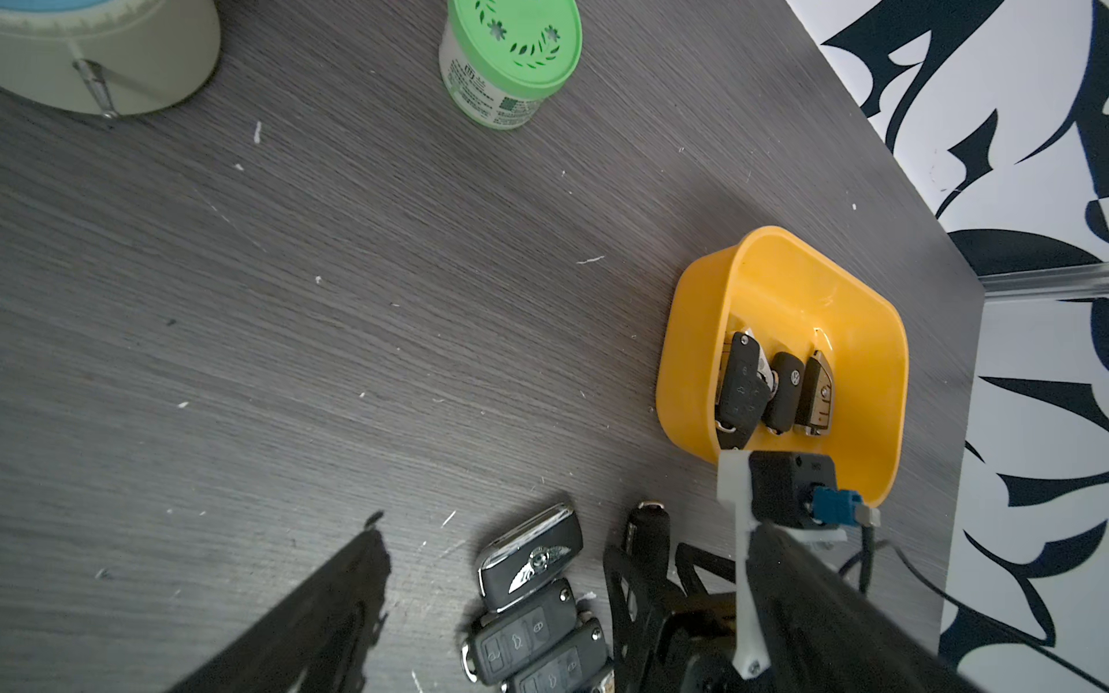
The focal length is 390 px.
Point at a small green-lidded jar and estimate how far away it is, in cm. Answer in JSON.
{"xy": [510, 49], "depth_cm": 18.9}
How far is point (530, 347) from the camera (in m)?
0.246
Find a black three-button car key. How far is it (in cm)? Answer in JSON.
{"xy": [514, 641], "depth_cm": 21.8}
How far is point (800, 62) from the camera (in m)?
0.397
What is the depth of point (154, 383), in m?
0.164
